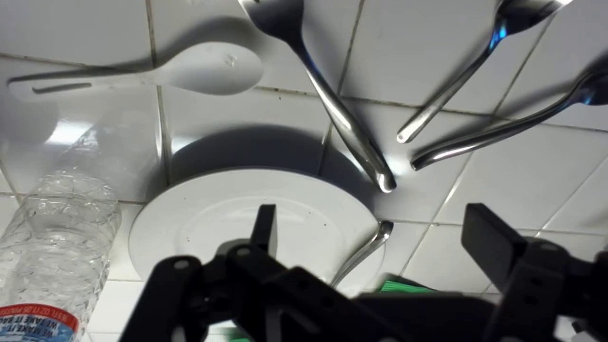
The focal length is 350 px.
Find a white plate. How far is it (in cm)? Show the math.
Location: (201, 214)
Edges: (133, 223), (377, 226)
Size in the image = √((377 − 133)² + (226 − 223)²) = 244 px
True size ≈ 18.6 cm
Depth = focal length × true size ÷ size in the image = 350 × 18.6 ÷ 244 = 26.7 cm
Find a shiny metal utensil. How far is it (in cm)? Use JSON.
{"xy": [275, 14], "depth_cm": 17.5}
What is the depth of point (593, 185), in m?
0.289
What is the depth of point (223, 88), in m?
0.207
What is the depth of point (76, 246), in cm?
23.5
